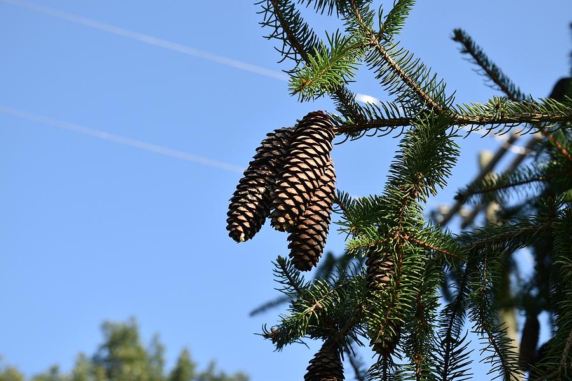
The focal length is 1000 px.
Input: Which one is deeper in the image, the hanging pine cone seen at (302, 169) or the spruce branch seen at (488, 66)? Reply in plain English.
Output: Looks like the spruce branch.
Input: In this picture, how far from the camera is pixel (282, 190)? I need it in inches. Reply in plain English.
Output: The camera is 33 inches from pixel (282, 190).
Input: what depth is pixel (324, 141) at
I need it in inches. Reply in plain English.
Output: It's roughly 35 inches from the lens.
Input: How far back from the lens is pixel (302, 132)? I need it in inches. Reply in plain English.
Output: It's about 35 inches away.
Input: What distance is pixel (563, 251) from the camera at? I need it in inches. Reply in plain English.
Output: I'd say 36 inches.
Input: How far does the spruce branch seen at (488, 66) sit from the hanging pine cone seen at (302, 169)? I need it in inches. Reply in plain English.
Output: Straight line: 19 inches.
